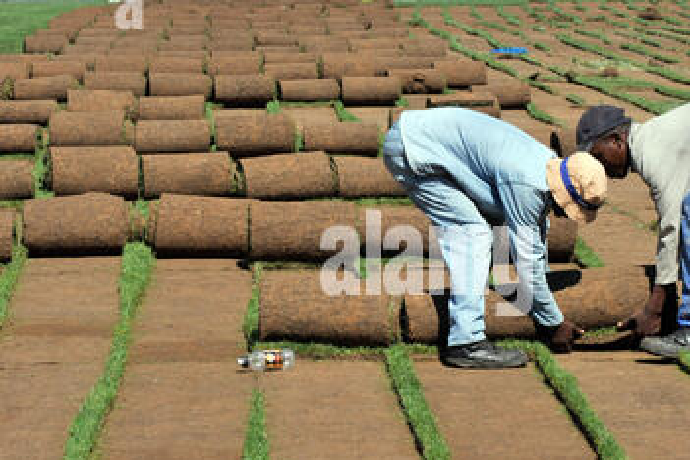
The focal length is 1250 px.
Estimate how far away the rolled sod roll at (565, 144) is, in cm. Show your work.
Endpoints: (563, 128), (563, 156)
Real size ≈ 25.4 cm
Size in the image = 156 - 128 = 28 px
Depth = focal length × real size / size in the image = 1250 × 25.4 / 28 = 1133.9 cm
